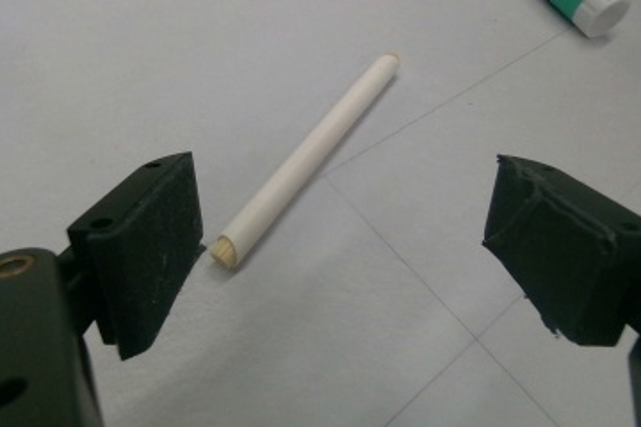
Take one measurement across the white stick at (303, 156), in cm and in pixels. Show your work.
True span ≈ 1.3 cm
Edge pixels: (294, 149), (318, 168)
Apparent span = √((318 − 294)² + (168 − 149)²) = 31 px
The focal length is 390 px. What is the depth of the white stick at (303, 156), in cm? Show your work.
Depth = focal length × true span ÷ apparent span = 390 × 1.3 ÷ 31 = 16.4 cm
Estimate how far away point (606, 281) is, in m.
0.07
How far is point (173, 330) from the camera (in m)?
0.14
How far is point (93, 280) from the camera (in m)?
0.07
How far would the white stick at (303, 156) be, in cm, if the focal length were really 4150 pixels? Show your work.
Depth = focal length × true span ÷ apparent span = 4150 × 1.3 ÷ 31 = 174.0 cm
